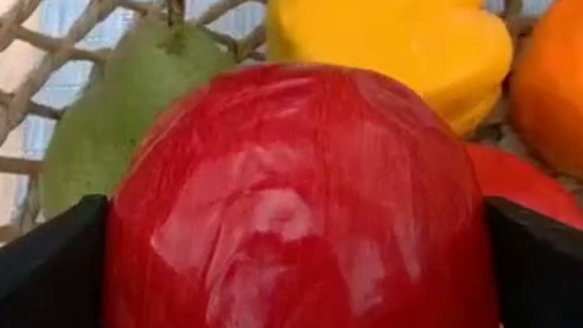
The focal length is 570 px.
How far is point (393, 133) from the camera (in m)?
0.09
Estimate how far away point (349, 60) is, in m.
0.17
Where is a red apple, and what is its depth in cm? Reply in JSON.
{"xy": [295, 240], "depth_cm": 8.1}
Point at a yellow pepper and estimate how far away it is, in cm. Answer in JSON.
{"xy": [393, 11], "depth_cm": 17.4}
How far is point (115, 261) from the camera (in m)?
0.09
